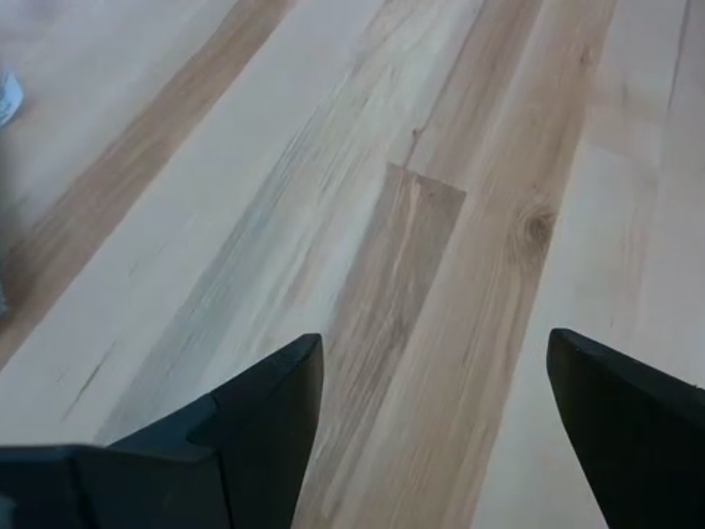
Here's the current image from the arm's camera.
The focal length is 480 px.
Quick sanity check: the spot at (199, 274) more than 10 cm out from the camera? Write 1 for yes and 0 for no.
1
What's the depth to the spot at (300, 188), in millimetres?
220
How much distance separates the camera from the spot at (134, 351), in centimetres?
18.3
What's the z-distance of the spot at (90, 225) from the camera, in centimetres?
20.7
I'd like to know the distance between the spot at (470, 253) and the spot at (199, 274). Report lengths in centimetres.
11.6
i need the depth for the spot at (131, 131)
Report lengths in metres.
0.230
